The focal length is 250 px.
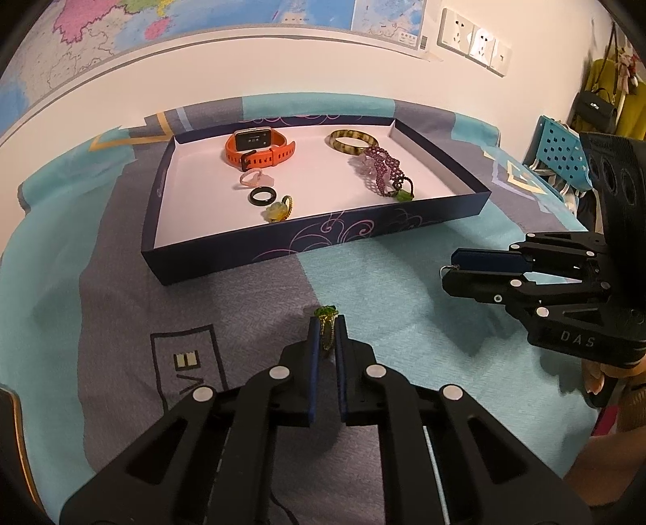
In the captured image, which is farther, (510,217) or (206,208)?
(510,217)

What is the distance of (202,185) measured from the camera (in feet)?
0.659

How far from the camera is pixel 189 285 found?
0.453 ft

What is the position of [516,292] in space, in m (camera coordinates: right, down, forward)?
(0.101, 0.017, 0.102)

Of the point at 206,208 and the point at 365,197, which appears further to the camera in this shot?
the point at 365,197

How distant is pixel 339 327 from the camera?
10.6cm

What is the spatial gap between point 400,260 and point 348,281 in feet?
0.146

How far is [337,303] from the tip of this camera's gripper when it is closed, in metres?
0.019

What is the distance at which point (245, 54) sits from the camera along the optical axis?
0.238 metres

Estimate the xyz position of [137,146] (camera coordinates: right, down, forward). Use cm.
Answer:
(-26.3, -16.0, 24.6)

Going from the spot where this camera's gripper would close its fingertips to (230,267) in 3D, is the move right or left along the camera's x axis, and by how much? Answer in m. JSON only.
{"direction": "left", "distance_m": 0.059}

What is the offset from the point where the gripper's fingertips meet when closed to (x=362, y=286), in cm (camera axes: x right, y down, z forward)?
(2.4, -1.9, 2.4)

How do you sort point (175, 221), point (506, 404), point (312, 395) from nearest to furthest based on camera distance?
1. point (312, 395)
2. point (506, 404)
3. point (175, 221)

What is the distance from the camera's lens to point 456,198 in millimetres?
185

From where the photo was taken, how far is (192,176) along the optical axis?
0.209 m

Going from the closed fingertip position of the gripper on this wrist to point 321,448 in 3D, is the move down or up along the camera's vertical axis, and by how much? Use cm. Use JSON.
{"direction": "down", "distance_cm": 5.2}

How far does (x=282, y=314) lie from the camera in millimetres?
136

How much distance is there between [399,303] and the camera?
0.149 meters

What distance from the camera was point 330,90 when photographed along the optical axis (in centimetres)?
32.3

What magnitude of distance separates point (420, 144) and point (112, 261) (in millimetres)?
353

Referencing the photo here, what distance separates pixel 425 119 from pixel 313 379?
48.8 centimetres

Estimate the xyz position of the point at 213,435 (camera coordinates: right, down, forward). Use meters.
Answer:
(-0.033, 0.051, 0.054)

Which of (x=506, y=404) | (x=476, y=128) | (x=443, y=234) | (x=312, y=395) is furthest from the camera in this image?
(x=476, y=128)

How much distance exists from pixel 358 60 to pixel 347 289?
0.364 metres

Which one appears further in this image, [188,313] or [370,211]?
[370,211]

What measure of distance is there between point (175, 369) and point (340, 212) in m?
0.131

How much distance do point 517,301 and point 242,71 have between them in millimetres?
388
